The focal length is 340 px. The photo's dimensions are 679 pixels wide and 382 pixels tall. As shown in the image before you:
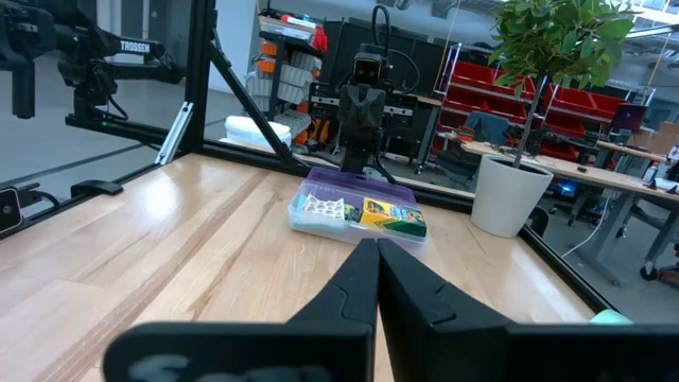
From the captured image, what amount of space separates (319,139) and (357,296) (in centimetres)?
375.2

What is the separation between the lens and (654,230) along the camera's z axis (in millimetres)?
3994

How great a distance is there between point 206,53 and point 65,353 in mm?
589

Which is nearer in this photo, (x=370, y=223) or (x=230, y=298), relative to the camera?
(x=230, y=298)

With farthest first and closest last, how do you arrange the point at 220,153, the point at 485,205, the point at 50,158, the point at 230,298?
1. the point at 50,158
2. the point at 220,153
3. the point at 485,205
4. the point at 230,298

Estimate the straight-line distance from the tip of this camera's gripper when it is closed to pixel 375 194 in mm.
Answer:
539

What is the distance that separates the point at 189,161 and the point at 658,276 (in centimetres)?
355.4

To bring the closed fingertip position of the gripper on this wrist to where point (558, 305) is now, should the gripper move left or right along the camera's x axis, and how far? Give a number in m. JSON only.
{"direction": "right", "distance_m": 0.291}

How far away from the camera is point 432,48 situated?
412.5cm

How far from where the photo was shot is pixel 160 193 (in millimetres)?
534

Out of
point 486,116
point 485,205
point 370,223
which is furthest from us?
point 486,116

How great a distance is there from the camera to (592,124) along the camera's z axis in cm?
412.7

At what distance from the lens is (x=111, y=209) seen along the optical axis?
17.94 inches

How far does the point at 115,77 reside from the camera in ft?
2.47

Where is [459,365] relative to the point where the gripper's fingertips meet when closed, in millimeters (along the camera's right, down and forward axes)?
(6, 5, -62)

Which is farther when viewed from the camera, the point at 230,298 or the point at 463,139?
the point at 463,139

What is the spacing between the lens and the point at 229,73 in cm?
69.3

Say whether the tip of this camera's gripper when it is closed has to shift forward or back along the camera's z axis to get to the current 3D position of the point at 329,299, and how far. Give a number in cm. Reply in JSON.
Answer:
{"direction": "back", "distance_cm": 4.3}

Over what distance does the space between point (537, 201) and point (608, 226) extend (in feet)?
8.88

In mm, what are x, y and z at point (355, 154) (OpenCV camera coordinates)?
(31, -81, 735)

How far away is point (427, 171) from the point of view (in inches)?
158.97

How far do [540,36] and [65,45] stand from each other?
87.8cm

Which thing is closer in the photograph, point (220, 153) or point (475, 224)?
point (475, 224)

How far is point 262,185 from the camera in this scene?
65.5 centimetres

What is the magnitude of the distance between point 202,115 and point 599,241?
3.19 metres

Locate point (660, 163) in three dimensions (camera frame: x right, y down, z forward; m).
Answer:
(2.512, -0.225, 2.684)

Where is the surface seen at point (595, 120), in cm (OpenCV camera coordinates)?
(304.0, -86.1, 407.6)
